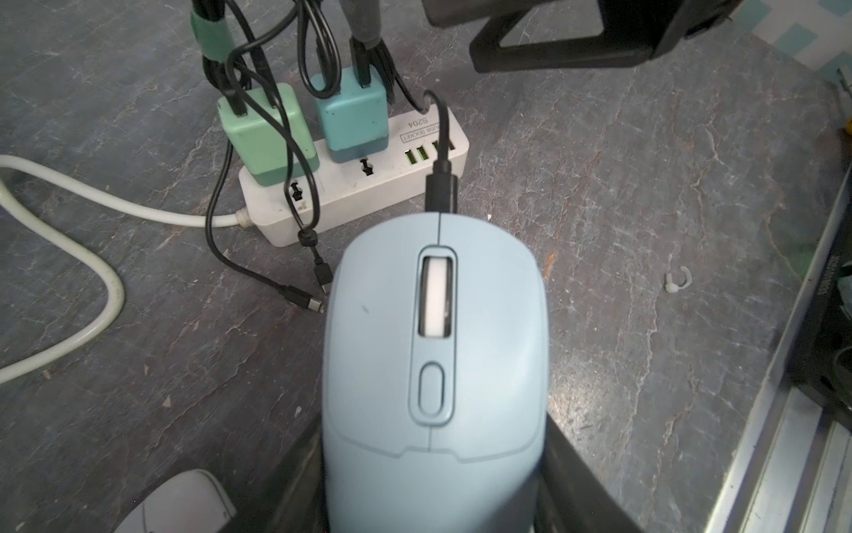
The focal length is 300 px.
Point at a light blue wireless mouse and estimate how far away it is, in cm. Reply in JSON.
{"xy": [436, 359], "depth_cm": 6.9}
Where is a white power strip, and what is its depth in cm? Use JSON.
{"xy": [353, 193], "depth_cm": 19.8}
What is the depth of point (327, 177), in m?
0.200
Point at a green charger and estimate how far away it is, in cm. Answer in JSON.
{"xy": [258, 143], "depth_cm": 16.3}
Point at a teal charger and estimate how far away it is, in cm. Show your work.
Location: (353, 113)
Edge pixels: (320, 122), (386, 103)
Apparent span = sqrt((386 - 320)**2 + (122 - 103)**2) = 69 px
Physical span ~ 4.0 cm
Depth = focal length * physical span / apparent span = 300 * 4.0 / 69 = 17.4 cm
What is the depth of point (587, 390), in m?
0.195
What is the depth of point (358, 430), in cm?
6.9
